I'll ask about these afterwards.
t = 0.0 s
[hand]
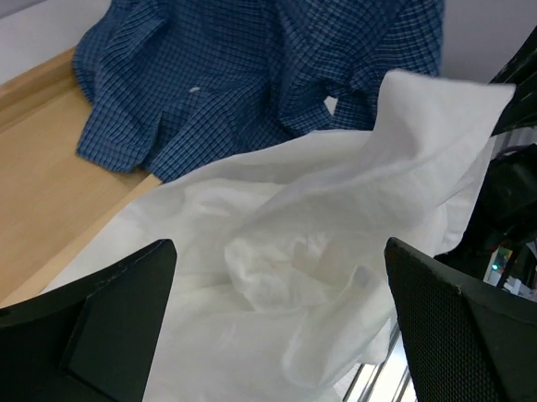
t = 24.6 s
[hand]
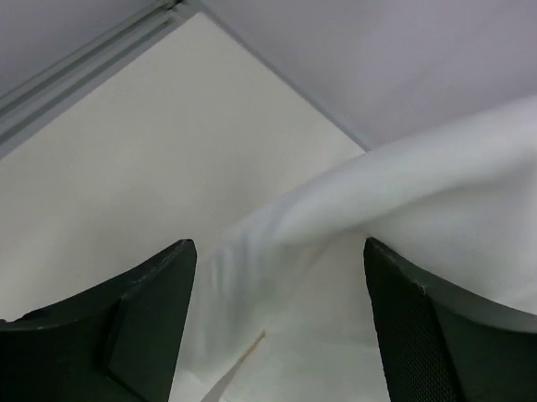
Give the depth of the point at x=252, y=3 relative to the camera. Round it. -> I'd estimate 0.58 m.
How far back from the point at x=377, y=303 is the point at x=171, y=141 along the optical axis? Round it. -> Depth difference is 0.35 m.
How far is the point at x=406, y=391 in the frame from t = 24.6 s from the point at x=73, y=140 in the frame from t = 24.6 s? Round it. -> 0.43 m
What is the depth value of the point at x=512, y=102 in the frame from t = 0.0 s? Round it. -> Maybe 0.15 m.
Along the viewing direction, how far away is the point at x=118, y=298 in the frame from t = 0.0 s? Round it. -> It's about 0.10 m away.
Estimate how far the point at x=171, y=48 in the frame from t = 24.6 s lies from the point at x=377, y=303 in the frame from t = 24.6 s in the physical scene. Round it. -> I get 0.52 m.
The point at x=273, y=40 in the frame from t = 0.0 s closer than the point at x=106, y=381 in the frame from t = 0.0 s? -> Nope
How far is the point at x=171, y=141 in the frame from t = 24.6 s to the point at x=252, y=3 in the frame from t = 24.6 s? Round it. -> Roughly 0.29 m in a straight line.
